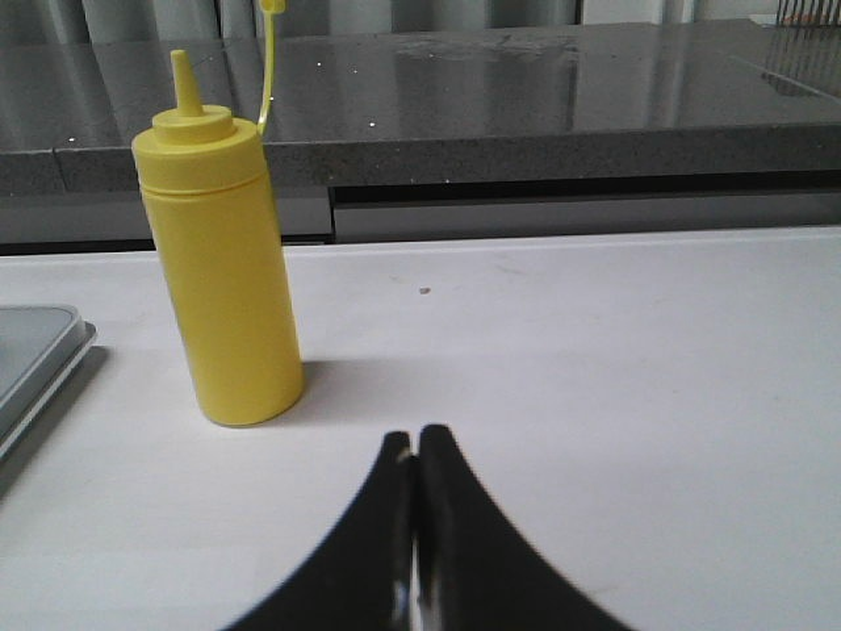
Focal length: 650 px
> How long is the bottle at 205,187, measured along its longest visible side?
Approx. 199 millimeters
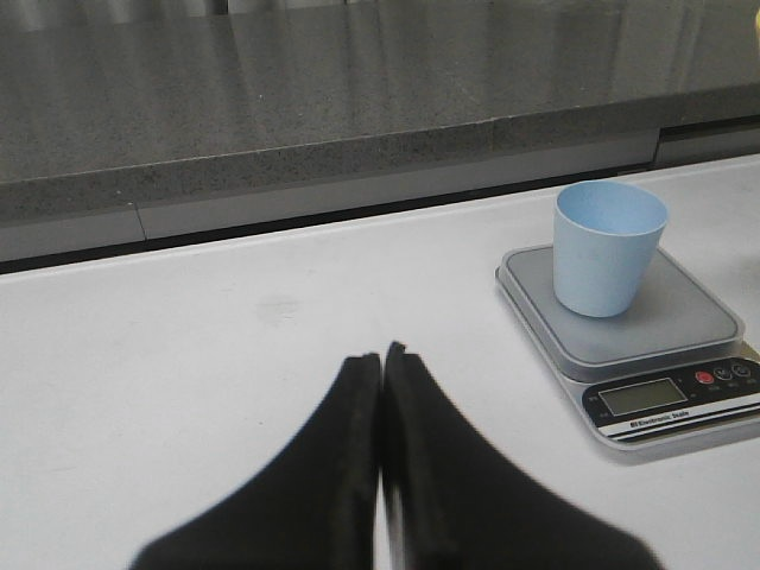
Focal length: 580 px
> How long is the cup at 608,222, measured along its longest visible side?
Approx. 101 millimeters
